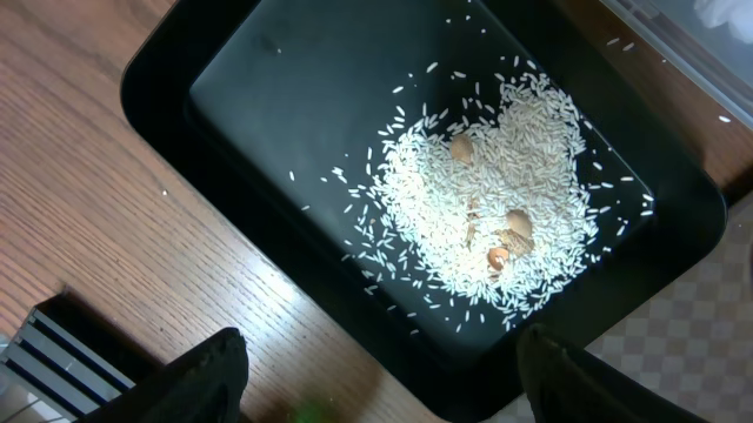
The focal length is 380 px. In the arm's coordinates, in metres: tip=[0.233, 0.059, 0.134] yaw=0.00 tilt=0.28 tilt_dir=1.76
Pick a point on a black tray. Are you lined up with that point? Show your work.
Black tray: at (254, 111)
Where the gripper would land: (390, 225)
Gap right in the picture ≈ -0.082 m
Gap up in the picture ≈ 0.067 m
Picture right, in the arm's axes = (cos(yaw), sin(yaw)) = (cos(0.00), sin(0.00)) = (1.000, 0.000)
Picture up, in the arm's axes = (-sin(yaw), cos(yaw)) = (0.000, 1.000)
Move = gap right · picture right + gap up · picture up = -0.082 · (1.000, 0.000) + 0.067 · (0.000, 1.000) = (-0.082, 0.067) m
Goal = tip + move = (0.233, 0.059) + (-0.082, 0.067) = (0.151, 0.126) m
Distance to move = √((-0.082)² + 0.067²) = 0.106 m
Lined up (within 0.02 m)? 0.106 ≥ 0.02, so no
